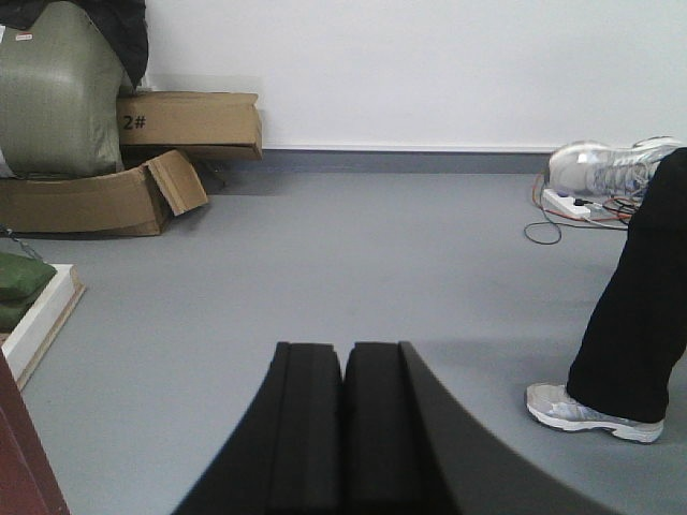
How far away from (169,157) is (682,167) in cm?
157.4

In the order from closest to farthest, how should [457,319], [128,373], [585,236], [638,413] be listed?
[638,413] → [128,373] → [457,319] → [585,236]

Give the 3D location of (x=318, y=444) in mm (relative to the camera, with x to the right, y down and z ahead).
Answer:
(-4, 33, 87)

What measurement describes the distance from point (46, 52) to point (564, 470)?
6.070 ft

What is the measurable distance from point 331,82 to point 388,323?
1.122 m

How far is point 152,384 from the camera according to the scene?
1316 millimetres

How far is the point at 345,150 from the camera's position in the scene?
7.706 feet

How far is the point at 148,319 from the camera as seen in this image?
152.4 cm

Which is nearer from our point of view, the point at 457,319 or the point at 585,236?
the point at 457,319

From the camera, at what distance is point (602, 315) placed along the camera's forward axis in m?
1.102

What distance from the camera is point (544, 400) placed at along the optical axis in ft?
4.012

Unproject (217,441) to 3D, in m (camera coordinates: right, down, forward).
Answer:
(-0.272, 0.437, 1.172)

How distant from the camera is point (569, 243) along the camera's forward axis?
6.293 feet

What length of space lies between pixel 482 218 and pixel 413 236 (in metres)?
0.316

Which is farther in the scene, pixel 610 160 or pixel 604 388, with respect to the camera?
pixel 604 388

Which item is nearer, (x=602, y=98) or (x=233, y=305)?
(x=233, y=305)

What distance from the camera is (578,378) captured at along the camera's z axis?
1.181 metres

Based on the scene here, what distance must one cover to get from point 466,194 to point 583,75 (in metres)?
0.659

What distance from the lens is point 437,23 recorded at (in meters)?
2.046

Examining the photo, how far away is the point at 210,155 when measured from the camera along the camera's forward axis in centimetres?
204.0

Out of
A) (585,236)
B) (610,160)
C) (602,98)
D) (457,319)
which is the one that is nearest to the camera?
(610,160)

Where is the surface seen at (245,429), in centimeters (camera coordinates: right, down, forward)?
(-1.6, 3.2, 9.0)

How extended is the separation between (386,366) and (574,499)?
4.4 cm
